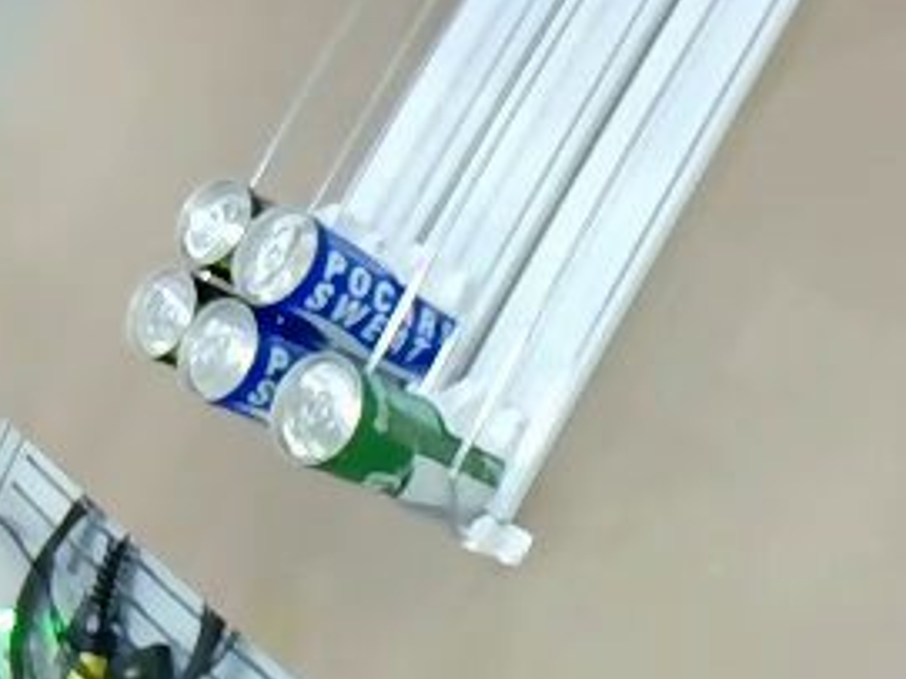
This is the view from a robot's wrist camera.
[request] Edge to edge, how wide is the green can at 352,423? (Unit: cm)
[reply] ~4.6 centimetres.
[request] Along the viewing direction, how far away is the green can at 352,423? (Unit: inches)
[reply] ~20.6 inches.
